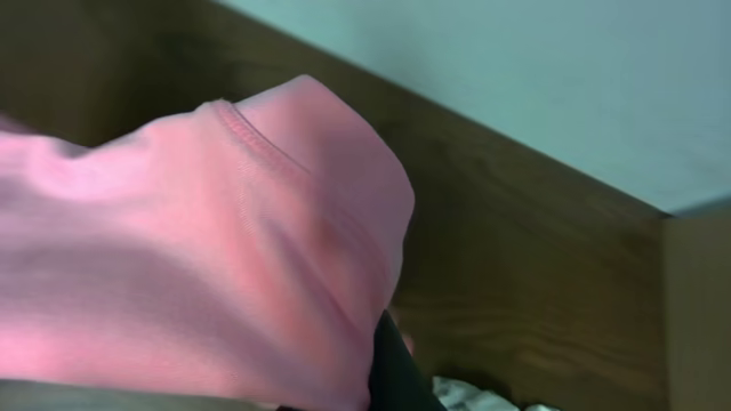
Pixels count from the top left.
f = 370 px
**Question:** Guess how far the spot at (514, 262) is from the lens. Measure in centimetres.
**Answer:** approximately 56.2 cm

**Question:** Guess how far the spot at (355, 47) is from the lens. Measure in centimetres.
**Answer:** approximately 56.3 cm

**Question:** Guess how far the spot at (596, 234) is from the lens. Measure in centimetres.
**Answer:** approximately 62.8 cm

